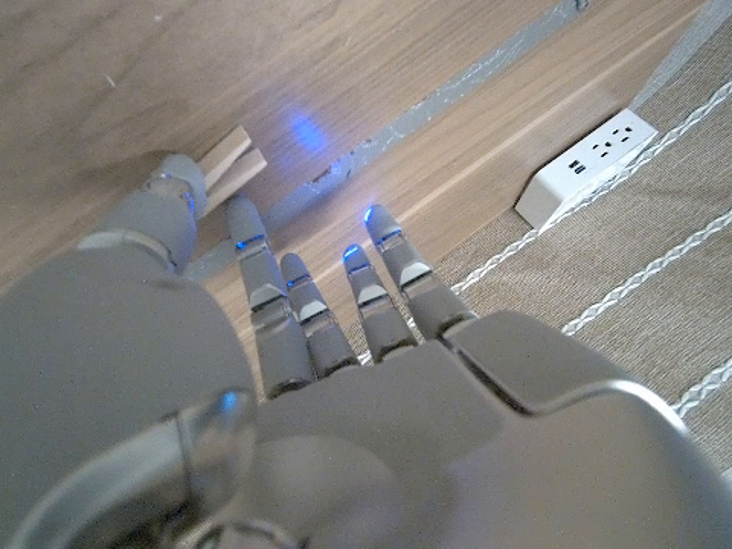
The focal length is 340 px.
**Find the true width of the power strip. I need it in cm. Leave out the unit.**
5.2

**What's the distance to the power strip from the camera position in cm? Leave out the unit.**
41.2

